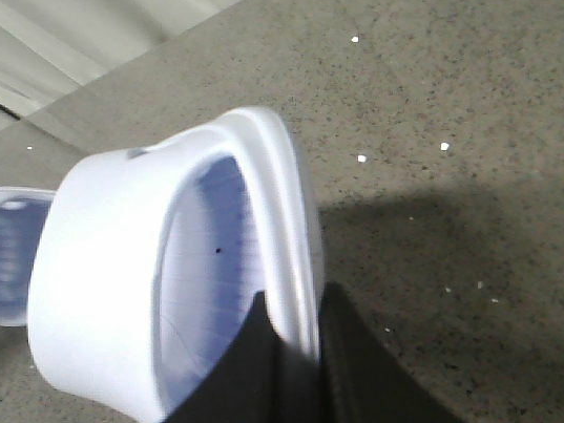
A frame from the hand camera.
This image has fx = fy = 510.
1. How much distance separates the camera from the spot at (x=401, y=281) (metres)? Tell me briefly.
Its depth is about 0.270 meters.
2. Find the real distance, not the image one, between the spot at (x=102, y=43) and the spot at (x=179, y=75). (Unit: metres) Tell me briefly.
Approximately 0.180 meters.
3. Roughly how far is the spot at (x=346, y=256) from the spot at (x=558, y=39) in the actual scene (metres)? Tell me briefly.
roughly 0.169 meters
4. Work out how far the spot at (x=8, y=18) is from the camera's viewpoint. (Unit: metres) Tell me briefly.
Close to 0.696 meters.
5. Between the spot at (x=555, y=81) and the spot at (x=179, y=75), which is nearer the lens? Tell me briefly.
It looks like the spot at (x=555, y=81) is nearer.
6. Need depth of the spot at (x=558, y=39) from the camera. (Unit: metres) Tell me briefly.
Maybe 0.276 meters.
7. Length of the straight line joining the spot at (x=555, y=81) and the spot at (x=401, y=281) (metres)? Tell me briefly.
They're about 0.133 meters apart.
